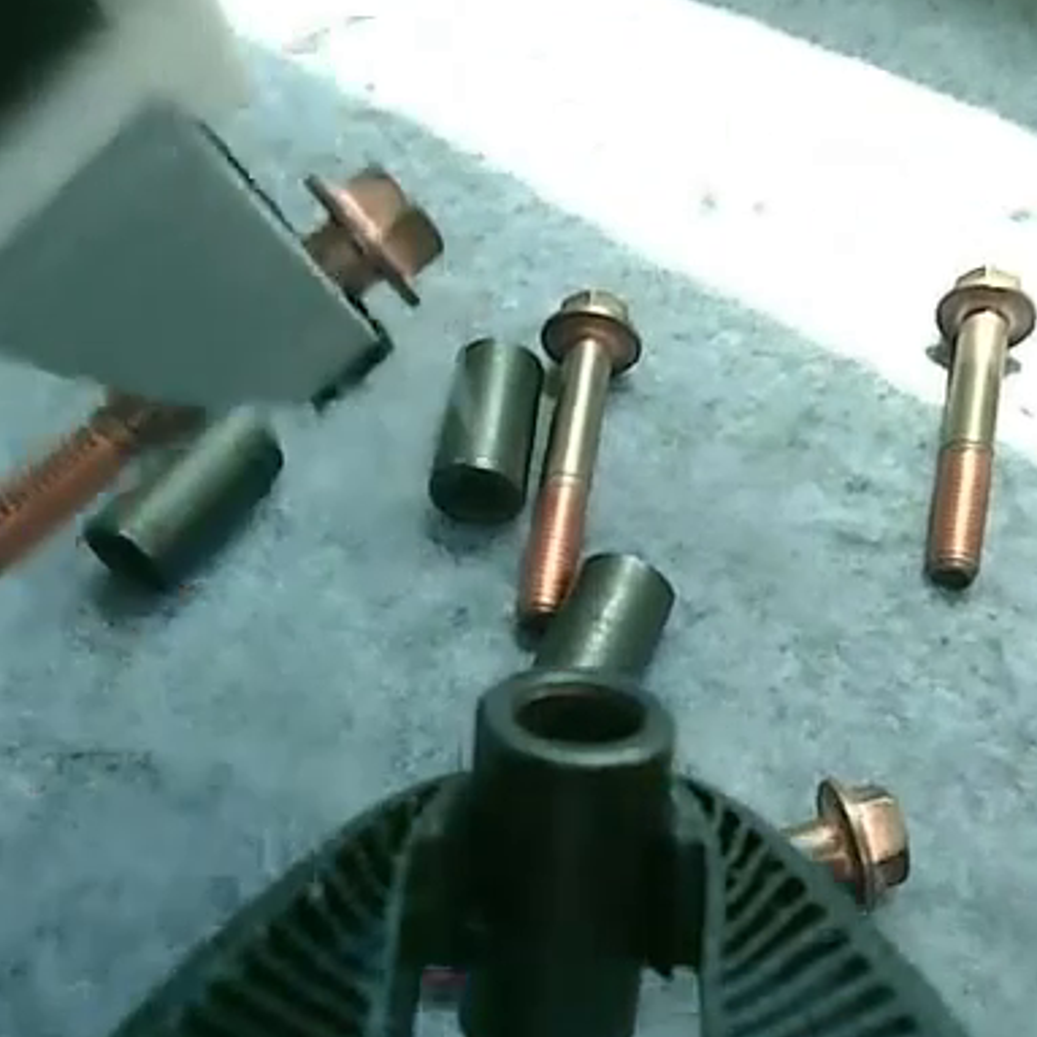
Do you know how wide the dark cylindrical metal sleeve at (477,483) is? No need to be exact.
2 centimetres
